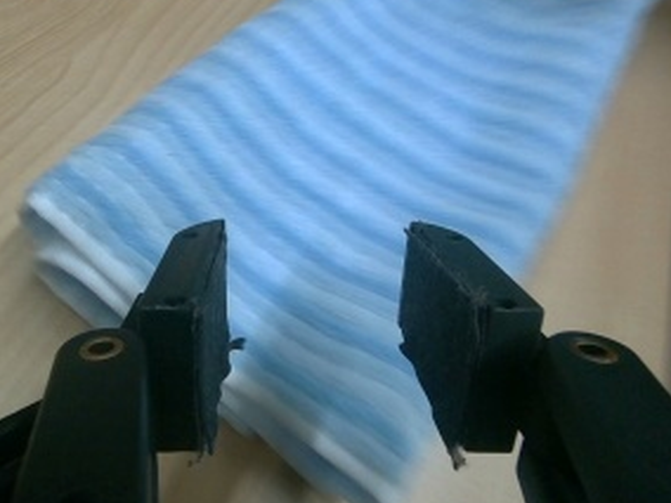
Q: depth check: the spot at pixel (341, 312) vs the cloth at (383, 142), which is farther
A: The cloth at (383, 142).
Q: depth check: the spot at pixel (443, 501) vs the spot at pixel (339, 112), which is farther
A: The spot at pixel (339, 112).
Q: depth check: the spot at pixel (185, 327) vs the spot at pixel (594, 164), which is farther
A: The spot at pixel (594, 164).
